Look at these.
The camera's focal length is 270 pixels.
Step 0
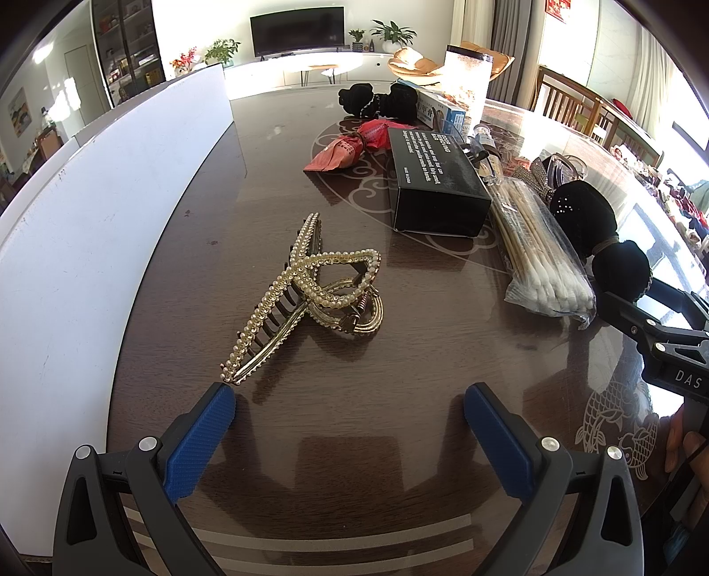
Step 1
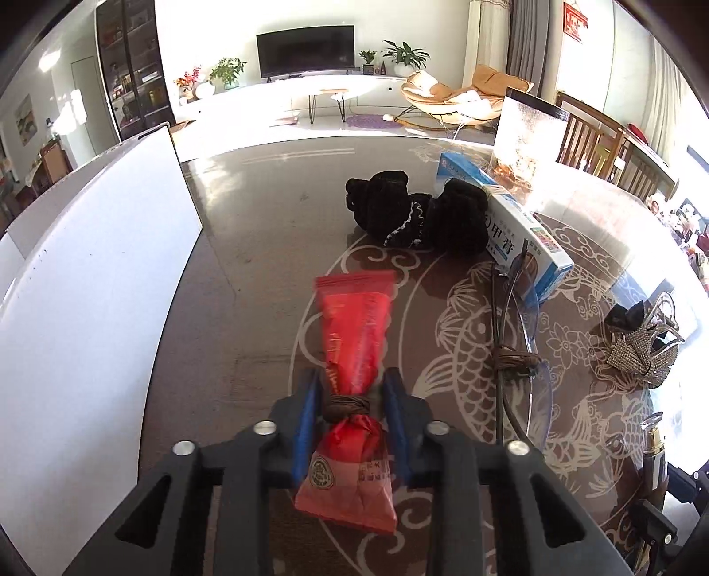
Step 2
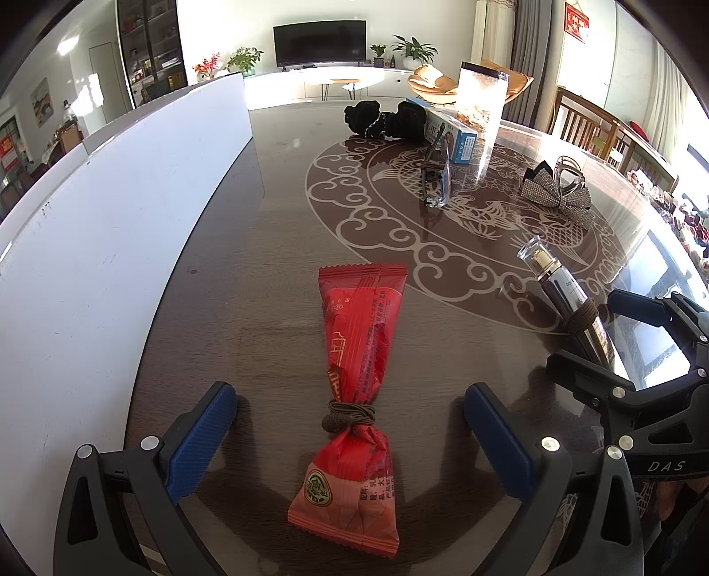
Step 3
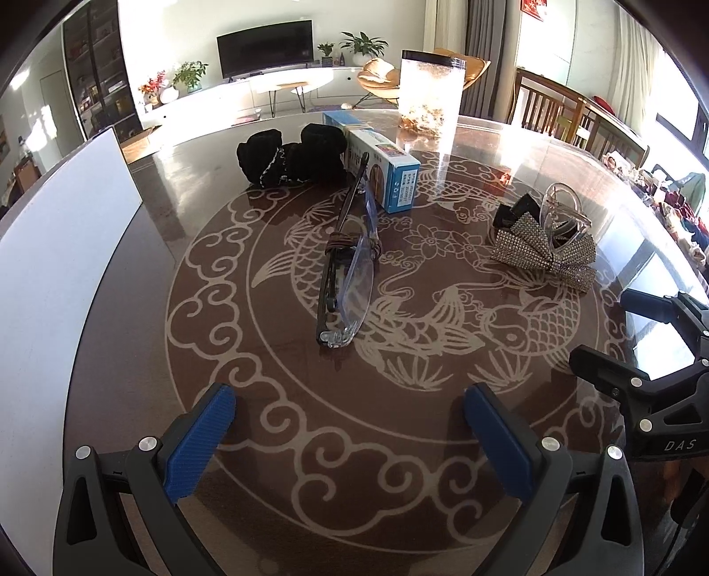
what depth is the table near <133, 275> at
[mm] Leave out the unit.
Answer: 160
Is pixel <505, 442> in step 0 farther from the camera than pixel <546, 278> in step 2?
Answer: No.
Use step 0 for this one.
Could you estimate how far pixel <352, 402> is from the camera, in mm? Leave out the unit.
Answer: 111
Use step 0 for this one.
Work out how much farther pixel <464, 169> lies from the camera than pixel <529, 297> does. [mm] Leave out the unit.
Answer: 33
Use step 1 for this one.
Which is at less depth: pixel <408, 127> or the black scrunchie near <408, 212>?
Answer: black scrunchie near <408, 212>
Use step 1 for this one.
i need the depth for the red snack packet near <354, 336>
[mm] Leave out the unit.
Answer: 118
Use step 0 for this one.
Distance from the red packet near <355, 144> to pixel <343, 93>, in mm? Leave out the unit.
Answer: 152
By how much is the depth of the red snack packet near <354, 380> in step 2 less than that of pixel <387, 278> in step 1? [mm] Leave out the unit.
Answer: 54
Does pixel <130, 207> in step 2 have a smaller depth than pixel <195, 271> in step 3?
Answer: Yes.
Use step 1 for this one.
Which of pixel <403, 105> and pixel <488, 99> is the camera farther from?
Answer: pixel <403, 105>
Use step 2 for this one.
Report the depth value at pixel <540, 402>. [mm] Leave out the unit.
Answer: 107
